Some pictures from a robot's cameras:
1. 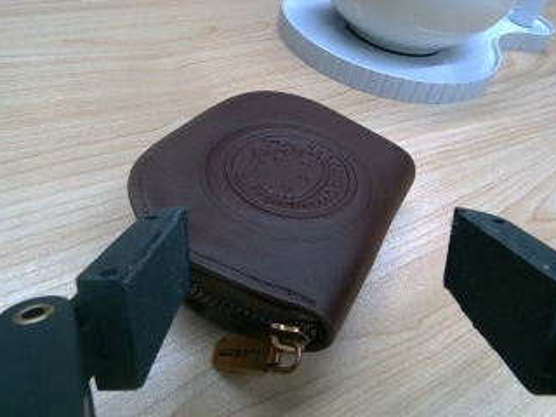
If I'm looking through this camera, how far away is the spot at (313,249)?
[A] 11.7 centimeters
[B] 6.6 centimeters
A
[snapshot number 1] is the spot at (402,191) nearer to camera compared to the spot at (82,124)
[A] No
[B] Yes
B
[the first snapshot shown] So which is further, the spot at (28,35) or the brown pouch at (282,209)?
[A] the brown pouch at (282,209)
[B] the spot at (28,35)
B
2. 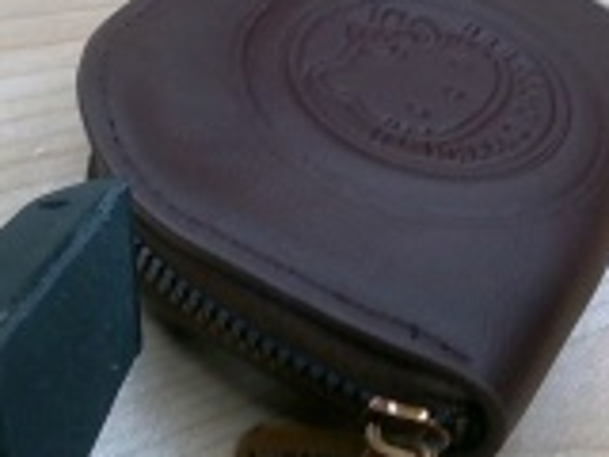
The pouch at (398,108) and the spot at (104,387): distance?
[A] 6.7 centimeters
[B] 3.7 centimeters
A
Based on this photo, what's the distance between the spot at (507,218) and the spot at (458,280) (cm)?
1.5 centimeters
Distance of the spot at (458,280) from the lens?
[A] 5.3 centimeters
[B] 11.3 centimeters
B
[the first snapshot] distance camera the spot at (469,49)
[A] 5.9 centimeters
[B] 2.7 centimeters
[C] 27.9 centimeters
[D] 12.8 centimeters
C
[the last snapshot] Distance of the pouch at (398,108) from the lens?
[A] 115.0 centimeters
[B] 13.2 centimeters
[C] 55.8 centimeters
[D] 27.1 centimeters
B
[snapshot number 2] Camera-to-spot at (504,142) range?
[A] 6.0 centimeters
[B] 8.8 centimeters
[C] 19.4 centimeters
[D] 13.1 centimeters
D
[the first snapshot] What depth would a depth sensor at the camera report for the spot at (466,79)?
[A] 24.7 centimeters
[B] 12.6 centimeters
A
